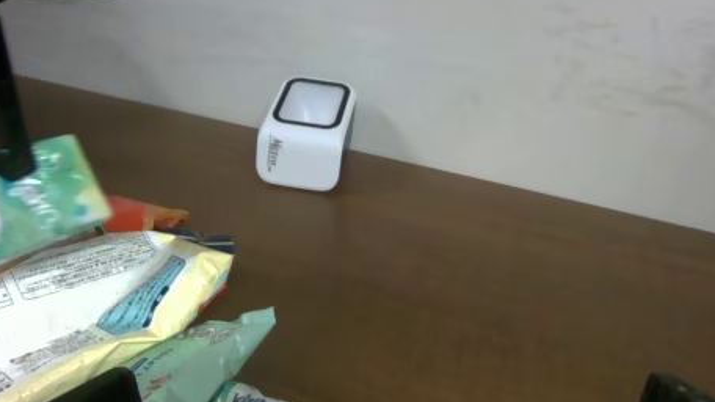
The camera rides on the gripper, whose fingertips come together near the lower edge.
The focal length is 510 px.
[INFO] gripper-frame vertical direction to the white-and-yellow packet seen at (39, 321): down
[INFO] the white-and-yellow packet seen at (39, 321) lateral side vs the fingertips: left
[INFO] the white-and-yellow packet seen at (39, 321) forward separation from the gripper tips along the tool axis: 6 inches
